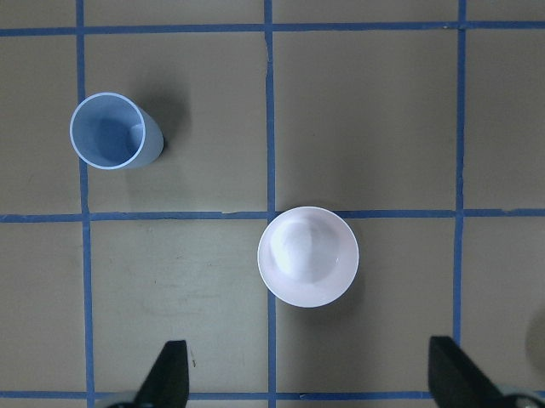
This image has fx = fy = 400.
**Along the viewing direction, how far away is the spot at (412, 275)? A rough figure will do.**
roughly 20 inches

**How much distance separates the camera from the spot at (14, 357)? A rough figure will do.**
roughly 21 inches

**dist the spot at (251, 175) to the spot at (412, 275)? A rough figure will do.**
roughly 10 inches

